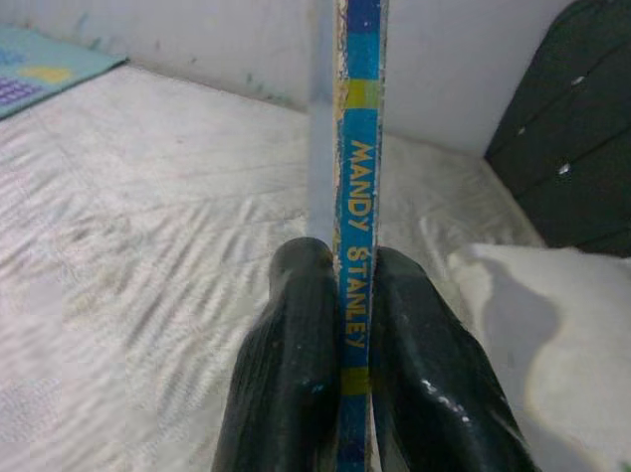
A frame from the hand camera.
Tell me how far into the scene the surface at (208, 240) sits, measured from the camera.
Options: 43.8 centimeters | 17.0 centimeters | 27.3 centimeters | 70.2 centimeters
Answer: 70.2 centimeters
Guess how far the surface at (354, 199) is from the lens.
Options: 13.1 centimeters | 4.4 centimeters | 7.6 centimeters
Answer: 7.6 centimeters
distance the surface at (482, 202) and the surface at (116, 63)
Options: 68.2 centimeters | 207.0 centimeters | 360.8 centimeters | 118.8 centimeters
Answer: 118.8 centimeters
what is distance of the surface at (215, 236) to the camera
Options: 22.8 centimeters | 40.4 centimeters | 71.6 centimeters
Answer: 71.6 centimeters
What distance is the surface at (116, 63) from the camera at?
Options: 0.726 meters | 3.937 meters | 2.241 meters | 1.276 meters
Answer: 1.276 meters
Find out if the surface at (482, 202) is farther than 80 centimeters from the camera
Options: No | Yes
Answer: Yes
